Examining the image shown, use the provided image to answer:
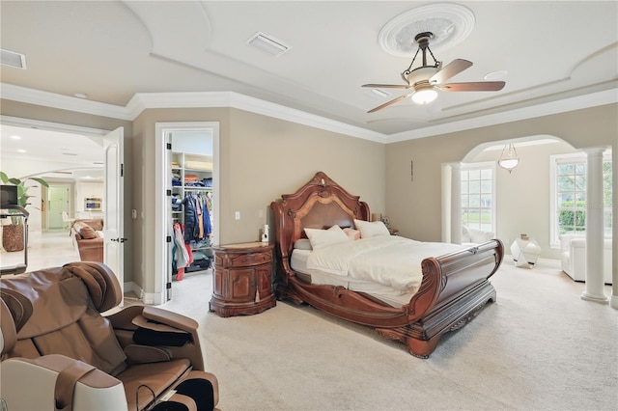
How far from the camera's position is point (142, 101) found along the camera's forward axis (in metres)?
3.76

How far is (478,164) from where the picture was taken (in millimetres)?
7086

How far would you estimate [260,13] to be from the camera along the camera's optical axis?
2217 millimetres

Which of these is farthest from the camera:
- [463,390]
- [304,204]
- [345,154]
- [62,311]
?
[345,154]

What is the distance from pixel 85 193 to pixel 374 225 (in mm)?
14042

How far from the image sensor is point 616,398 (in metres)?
2.01

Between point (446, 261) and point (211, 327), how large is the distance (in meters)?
2.48

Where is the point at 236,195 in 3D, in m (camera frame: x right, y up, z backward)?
(-0.97, 0.14, -3.86)

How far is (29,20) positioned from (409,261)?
3796 mm

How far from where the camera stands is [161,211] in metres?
3.81

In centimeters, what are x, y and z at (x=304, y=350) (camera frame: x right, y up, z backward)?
(-4, -133, -265)

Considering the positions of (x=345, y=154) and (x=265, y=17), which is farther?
(x=345, y=154)

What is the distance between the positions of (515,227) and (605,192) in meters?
1.61

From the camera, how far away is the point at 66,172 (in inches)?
423

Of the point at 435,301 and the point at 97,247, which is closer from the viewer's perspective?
the point at 435,301

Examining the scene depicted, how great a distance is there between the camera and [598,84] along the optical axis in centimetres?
354

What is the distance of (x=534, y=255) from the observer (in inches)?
228

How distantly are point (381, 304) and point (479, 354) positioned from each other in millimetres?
911

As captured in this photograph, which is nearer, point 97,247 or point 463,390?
point 463,390

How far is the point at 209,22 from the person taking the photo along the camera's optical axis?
7.63 feet

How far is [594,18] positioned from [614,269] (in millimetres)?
3233

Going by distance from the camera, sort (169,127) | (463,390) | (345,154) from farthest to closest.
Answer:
1. (345,154)
2. (169,127)
3. (463,390)

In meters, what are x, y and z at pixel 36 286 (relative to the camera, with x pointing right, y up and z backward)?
(-1.43, -0.42, -1.51)
